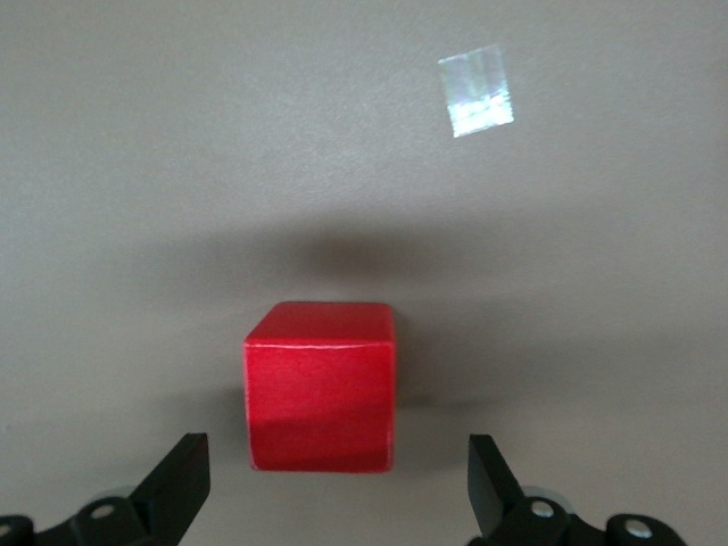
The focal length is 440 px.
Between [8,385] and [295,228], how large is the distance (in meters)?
0.141

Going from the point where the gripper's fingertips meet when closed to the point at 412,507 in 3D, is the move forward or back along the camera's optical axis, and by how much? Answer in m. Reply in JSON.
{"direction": "forward", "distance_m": 0.031}

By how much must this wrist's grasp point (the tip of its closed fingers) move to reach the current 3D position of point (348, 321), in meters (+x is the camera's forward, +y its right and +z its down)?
(-0.013, 0.004, -0.047)

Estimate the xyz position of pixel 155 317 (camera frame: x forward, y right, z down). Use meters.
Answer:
(0.179, -0.087, 0.016)

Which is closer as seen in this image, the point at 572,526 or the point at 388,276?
the point at 572,526

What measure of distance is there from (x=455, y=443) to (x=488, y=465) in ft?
0.210

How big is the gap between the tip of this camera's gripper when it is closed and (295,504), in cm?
5.5

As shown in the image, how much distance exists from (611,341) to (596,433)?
0.136 ft

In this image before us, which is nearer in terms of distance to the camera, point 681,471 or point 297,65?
point 297,65

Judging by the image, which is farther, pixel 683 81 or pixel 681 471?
pixel 681 471

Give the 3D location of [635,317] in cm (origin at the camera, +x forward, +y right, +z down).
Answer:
(17.6, 10.8, 1.6)

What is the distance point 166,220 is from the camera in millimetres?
171

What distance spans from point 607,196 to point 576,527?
11.8 cm

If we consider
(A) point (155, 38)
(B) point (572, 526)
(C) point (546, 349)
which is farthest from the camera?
(C) point (546, 349)

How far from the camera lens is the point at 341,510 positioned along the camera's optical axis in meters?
0.196

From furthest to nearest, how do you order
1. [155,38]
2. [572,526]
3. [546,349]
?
1. [546,349]
2. [155,38]
3. [572,526]

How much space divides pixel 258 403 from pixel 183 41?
130mm

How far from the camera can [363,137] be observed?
6.44 inches

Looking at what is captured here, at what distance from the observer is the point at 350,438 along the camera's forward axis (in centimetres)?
13.7

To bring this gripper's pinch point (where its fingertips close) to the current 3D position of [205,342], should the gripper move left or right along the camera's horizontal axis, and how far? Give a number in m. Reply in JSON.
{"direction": "left", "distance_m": 0.056}

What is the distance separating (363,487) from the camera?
19.4 centimetres

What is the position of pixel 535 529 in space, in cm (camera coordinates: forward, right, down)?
(9.7, 3.7, 5.6)

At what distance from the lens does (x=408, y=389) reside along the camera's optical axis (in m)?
0.185

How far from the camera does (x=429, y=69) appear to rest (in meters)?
0.158

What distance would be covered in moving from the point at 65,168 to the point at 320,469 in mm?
146

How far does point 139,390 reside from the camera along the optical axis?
18.6cm

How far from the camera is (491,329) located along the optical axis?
0.178 m
